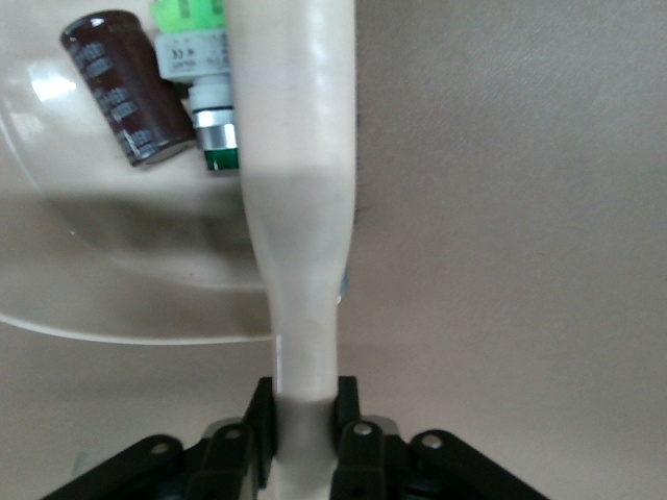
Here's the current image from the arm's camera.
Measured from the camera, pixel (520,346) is 19 centimeters away.
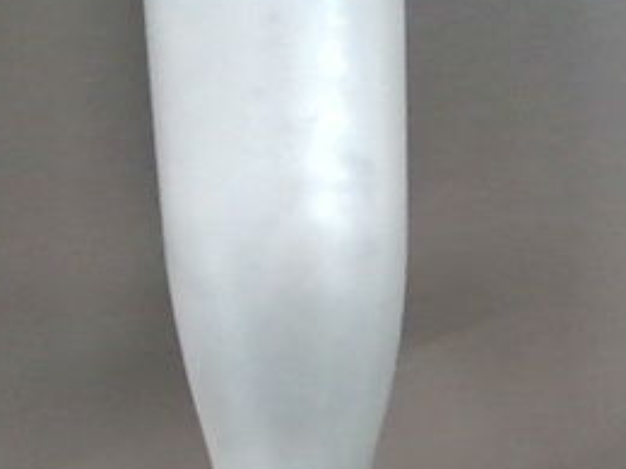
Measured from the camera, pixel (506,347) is 20 centimeters away.
